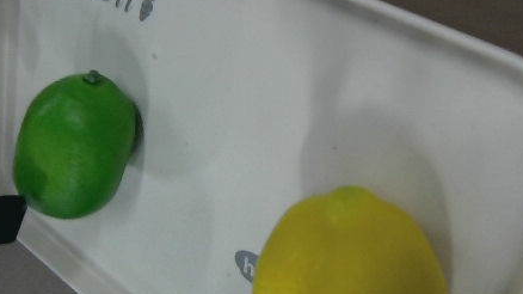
After applying np.flipud to the image, which would appear higher, the yellow lemon near column 349, row 286 or the green lemon near column 75, row 140?
the yellow lemon
To check whether a tray fits between them, you run a ruler from the green lemon near column 75, row 140 toward the yellow lemon near column 349, row 286. Which way in the picture does it point, left or right?
right
To give the green lemon near column 75, row 140 more sideways clearance from the yellow lemon near column 349, row 286, which way should the green lemon near column 75, row 140 be slid in the image, left or right?
left
If the image is revealed gradually from the bottom up, which of the yellow lemon near column 349, row 286 or the green lemon near column 75, row 140 appears first?
the yellow lemon
Would the green lemon near column 75, row 140 need a longer hook than the yellow lemon near column 349, row 286 to pull it in to the camera?
yes
